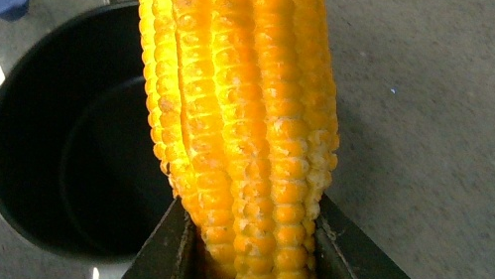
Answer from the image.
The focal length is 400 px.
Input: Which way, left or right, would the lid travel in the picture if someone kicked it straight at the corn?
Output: Right.
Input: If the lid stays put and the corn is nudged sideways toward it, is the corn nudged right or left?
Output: Left.
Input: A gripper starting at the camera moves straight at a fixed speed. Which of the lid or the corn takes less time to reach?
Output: The corn.
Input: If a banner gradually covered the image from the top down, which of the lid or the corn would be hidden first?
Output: The lid.
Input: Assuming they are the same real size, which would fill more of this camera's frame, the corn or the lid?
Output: The corn.
